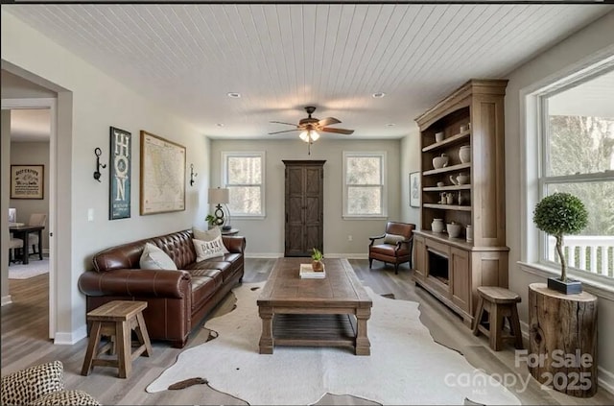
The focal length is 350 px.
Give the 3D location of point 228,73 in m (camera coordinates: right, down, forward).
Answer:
(-0.81, -1.35, 3.67)

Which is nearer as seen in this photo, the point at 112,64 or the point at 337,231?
the point at 112,64

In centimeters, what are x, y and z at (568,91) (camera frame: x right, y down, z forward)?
(234, -100, 316)

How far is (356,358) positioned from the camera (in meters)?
3.02

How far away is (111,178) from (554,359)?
14.5 ft

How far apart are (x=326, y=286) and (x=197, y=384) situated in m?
1.41

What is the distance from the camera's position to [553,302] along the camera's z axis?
8.74 feet

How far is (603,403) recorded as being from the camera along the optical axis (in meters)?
2.47

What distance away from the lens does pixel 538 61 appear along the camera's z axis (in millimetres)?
3273

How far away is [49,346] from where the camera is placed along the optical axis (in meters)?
3.26

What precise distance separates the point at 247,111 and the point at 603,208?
167 inches

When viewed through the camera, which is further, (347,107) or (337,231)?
(337,231)

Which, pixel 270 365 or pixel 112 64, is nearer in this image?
pixel 270 365

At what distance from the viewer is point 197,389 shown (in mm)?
2600

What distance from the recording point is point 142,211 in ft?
14.6

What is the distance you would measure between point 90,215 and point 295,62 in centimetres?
255

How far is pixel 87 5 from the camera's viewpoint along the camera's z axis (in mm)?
2496

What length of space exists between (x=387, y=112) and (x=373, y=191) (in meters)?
2.49

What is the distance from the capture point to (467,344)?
10.9 ft

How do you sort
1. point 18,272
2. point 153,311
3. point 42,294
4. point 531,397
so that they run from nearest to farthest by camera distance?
point 531,397 → point 153,311 → point 42,294 → point 18,272

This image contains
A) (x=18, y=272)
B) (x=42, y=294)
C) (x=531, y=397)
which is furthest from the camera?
(x=18, y=272)

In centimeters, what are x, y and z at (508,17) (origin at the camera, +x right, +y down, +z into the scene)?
(151, -138, 263)

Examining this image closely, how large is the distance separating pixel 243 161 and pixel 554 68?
5718 mm
